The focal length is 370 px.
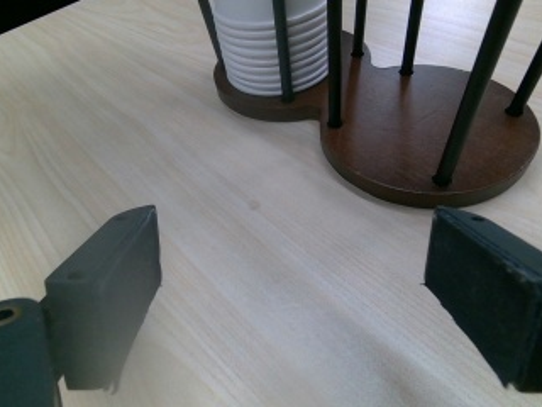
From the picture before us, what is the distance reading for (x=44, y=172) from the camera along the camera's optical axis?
0.744ft

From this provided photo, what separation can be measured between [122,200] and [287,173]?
0.092m

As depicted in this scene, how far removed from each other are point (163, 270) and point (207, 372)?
0.171 ft

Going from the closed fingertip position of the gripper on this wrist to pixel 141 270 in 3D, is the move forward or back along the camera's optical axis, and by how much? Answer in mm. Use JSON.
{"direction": "back", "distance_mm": 39}

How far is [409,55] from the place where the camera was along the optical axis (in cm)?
21.7

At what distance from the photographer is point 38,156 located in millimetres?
238

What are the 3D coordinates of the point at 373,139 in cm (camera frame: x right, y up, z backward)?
(5.3, 3.3, -19.2)

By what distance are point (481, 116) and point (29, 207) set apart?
25.4 cm

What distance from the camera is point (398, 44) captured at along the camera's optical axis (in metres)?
0.271

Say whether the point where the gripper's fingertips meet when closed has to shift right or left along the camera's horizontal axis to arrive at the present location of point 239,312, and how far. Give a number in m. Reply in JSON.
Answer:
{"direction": "left", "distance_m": 0.018}

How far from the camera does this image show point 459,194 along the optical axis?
16.4 centimetres

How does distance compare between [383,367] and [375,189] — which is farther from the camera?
[375,189]

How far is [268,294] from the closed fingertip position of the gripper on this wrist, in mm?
53

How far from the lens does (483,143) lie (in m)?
0.181

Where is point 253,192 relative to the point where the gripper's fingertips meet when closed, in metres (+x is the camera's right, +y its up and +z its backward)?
(-0.015, 0.012, -0.080)

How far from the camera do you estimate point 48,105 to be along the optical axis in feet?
0.919

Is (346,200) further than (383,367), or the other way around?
(346,200)

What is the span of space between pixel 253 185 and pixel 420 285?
0.094 m

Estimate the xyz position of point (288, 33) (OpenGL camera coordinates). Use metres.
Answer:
(0.010, 0.091, -0.197)

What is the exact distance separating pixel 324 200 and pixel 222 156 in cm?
6.8

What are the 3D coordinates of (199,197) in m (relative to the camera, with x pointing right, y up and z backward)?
(-0.038, 0.003, -0.196)

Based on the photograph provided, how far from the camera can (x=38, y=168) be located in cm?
23.0

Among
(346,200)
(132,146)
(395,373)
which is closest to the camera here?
(395,373)

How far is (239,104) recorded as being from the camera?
23.1 centimetres

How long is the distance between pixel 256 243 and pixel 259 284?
0.069 feet

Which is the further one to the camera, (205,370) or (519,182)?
(519,182)

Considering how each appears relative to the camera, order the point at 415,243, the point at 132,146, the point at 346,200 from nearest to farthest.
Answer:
the point at 415,243, the point at 346,200, the point at 132,146
